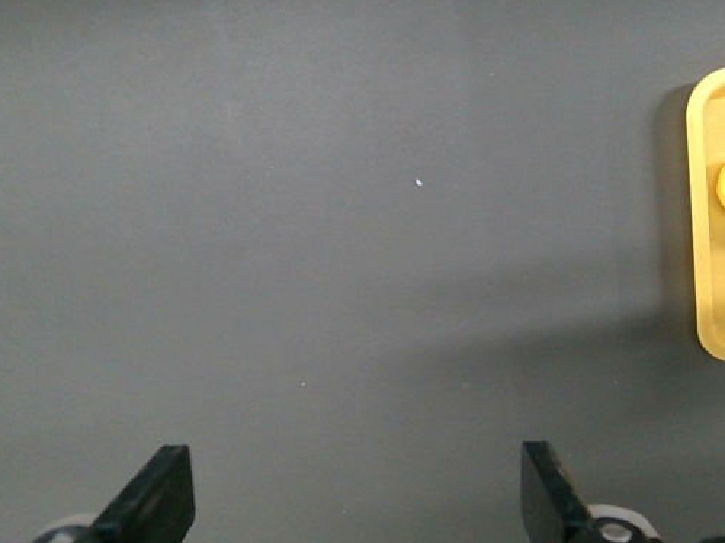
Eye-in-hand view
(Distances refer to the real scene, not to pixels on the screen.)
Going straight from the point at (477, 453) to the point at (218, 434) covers 26.3 centimeters.
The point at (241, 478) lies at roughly 58.8 centimeters from the camera.
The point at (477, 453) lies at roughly 56.7 centimeters from the camera.
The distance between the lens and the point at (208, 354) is 56.3 centimeters.
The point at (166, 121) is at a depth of 52.0 centimeters.
